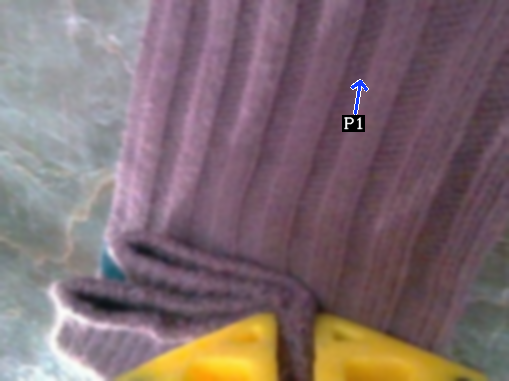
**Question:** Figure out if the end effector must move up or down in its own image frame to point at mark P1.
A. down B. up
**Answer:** B.

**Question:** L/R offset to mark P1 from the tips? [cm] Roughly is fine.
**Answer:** 1 cm to the right.

